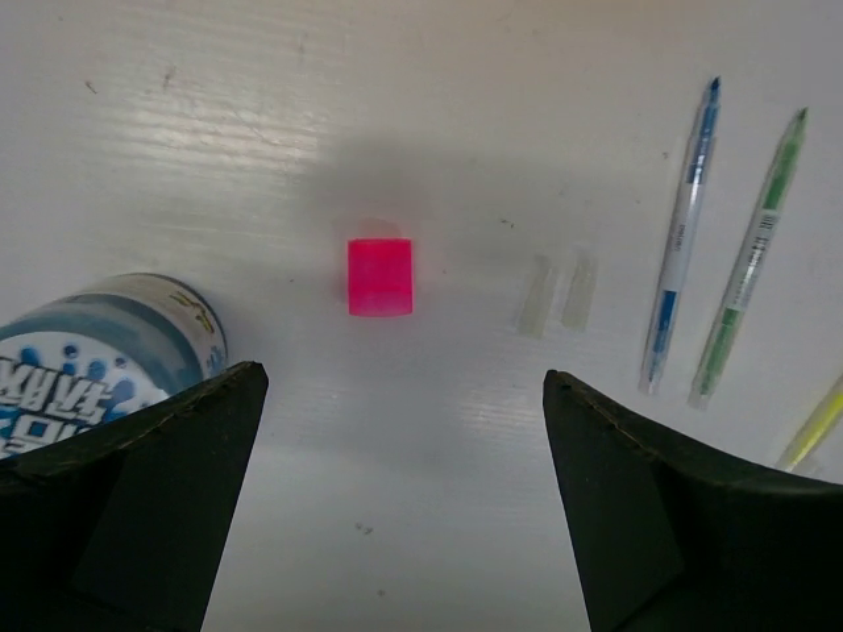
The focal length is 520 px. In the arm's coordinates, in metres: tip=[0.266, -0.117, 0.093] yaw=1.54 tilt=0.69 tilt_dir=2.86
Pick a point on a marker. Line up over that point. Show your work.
Marker: pixel (701, 145)
Spot straight below the gripper: (372, 320)
Gap right in the picture: about 0.146 m
Gap up in the picture: about 0.076 m
Picture right, in the arm's axes = (cos(yaw), sin(yaw)) = (cos(1.54), sin(1.54)) = (0.031, 1.000)
Picture up, in the arm's axes = (-sin(yaw), cos(yaw)) = (-1.000, 0.031)
Move = gap right * picture right + gap up * picture up = 0.146 * (0.031, 1.000) + 0.076 * (-1.000, 0.031) = (-0.071, 0.148) m
Goal = tip + move = (0.266, -0.117) + (-0.071, 0.148) = (0.195, 0.031) m
Distance to move = sqrt((-0.071)^2 + 0.148^2) = 0.164 m
Lined up before moving (within 0.02 m)? 0.164 >= 0.02, so no
